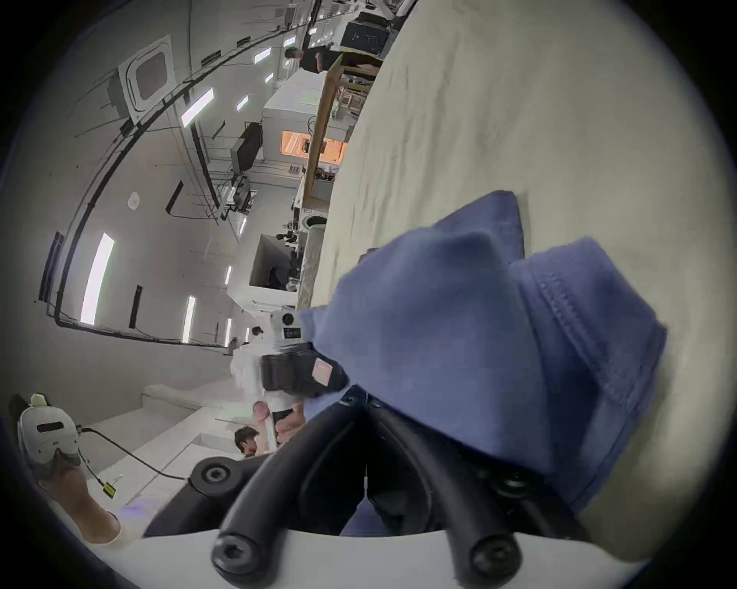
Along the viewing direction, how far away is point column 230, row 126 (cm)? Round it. About 503 cm from the camera.
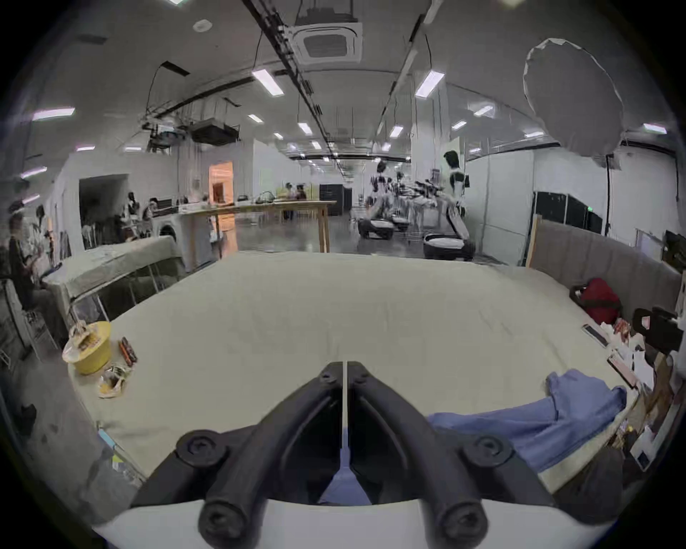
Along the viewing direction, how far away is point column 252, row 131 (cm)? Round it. About 584 cm from the camera.
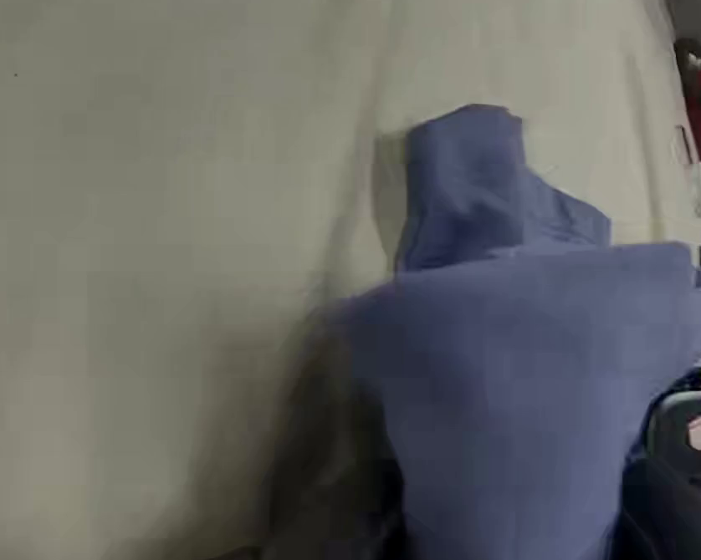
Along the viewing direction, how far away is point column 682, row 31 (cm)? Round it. About 77 cm from the camera.
